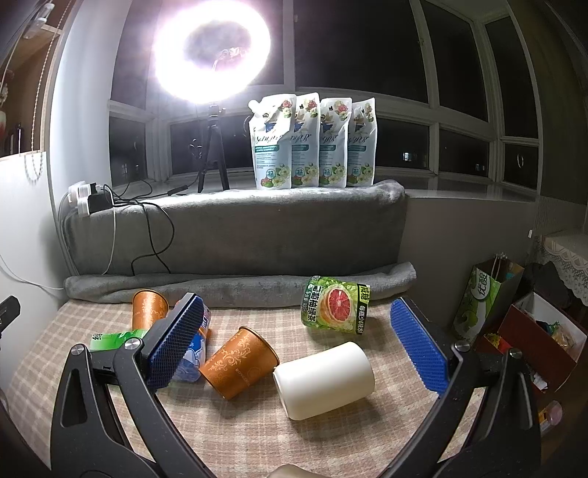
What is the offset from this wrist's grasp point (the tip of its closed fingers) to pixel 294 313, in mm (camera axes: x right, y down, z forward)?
(-2, 111, 262)

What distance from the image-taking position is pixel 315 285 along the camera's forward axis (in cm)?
33.1

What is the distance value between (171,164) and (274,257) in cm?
102.7

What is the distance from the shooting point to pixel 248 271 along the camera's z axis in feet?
1.440

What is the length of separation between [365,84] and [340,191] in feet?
3.318

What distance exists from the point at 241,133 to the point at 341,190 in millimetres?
894

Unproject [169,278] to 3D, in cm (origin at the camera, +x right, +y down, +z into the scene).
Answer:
(-25.8, 9.6, 40.8)

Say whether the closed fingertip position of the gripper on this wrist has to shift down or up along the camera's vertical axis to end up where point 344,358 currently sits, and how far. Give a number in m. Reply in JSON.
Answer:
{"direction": "down", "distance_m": 0.097}

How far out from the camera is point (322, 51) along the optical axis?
37.08 inches

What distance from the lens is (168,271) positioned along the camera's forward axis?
42.2 cm

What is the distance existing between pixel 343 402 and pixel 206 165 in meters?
0.486

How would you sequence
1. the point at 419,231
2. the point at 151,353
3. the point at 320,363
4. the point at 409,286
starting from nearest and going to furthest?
the point at 151,353, the point at 320,363, the point at 409,286, the point at 419,231

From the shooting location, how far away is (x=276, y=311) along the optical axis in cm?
40.0

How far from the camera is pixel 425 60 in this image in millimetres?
961

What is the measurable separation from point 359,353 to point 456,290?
511mm

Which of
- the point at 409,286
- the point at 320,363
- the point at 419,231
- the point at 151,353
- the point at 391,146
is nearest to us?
the point at 151,353

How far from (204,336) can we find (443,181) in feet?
4.987

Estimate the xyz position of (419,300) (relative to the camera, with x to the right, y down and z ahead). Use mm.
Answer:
(326, 179, 515)

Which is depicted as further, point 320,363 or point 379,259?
point 379,259

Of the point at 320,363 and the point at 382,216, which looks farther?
the point at 382,216

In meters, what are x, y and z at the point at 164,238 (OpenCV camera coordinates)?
(-0.262, 0.013, 0.398)

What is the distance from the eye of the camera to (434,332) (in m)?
0.071

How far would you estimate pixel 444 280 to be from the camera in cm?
50.6

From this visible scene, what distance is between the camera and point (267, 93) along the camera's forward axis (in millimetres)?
990

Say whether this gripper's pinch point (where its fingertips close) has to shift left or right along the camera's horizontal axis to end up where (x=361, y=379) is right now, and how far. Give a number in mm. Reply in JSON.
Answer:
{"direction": "right", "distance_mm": 67}

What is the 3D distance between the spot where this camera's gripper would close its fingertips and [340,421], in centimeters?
19.4

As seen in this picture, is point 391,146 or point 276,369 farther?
point 391,146
